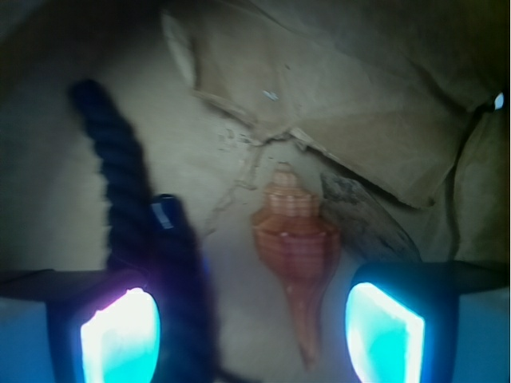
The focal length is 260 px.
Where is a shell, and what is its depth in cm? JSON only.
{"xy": [297, 242], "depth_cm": 9.2}
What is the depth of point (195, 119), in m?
0.117
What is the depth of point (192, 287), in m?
0.103
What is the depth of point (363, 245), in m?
0.109
